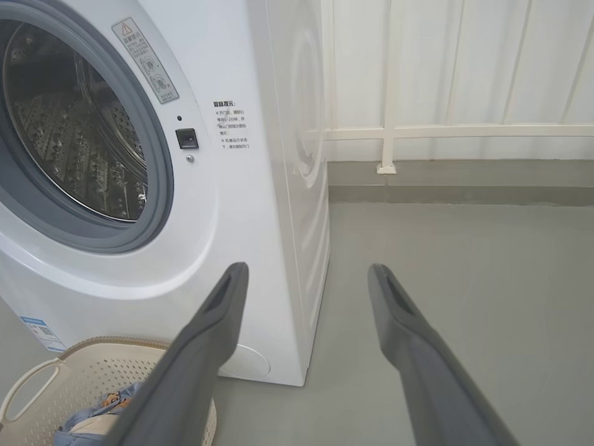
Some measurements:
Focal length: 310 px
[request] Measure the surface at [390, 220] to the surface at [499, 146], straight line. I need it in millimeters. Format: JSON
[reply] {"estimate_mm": 500}
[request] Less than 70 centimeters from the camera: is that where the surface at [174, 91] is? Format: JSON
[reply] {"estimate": true}
